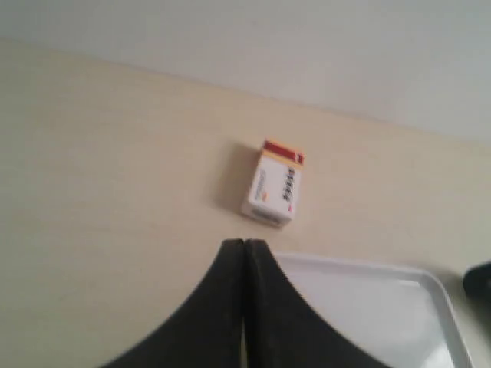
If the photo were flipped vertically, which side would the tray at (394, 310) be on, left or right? Right.
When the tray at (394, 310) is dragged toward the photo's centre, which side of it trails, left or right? Right.
